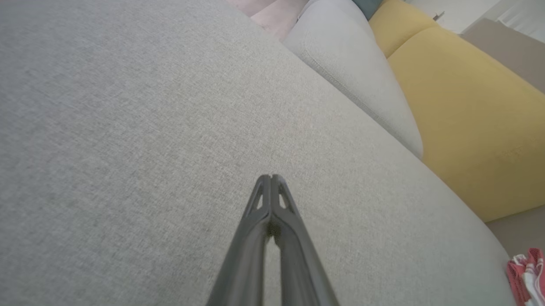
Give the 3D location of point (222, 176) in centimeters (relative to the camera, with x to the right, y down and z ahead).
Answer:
(-3.7, 1.8, 16.1)

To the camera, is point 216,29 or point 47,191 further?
point 216,29

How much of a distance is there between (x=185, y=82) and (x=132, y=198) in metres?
0.113

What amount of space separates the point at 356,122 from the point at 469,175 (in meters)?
0.543

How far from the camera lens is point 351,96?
1.971 feet

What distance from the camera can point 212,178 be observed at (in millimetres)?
156

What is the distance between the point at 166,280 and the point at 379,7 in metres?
2.921

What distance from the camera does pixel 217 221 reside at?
14.2 centimetres

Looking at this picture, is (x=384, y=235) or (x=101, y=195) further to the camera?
(x=384, y=235)

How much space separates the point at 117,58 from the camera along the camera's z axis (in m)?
0.169

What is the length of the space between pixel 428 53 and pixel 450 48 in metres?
0.107

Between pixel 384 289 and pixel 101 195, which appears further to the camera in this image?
pixel 384 289

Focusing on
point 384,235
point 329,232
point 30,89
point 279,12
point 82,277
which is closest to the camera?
point 82,277

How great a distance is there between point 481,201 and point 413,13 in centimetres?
151.9

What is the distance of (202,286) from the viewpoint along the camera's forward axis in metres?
0.121

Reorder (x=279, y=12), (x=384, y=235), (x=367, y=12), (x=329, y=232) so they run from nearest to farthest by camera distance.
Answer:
1. (x=329, y=232)
2. (x=384, y=235)
3. (x=279, y=12)
4. (x=367, y=12)

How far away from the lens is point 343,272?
176 mm

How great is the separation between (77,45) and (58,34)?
0.017 metres

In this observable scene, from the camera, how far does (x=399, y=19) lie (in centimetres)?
166.9

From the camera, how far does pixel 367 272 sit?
188 millimetres

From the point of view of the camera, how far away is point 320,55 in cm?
58.7

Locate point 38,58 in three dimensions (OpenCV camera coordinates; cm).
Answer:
(-15.9, -6.5, 13.7)

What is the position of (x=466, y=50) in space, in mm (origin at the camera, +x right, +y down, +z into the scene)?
(861, -460, 941)
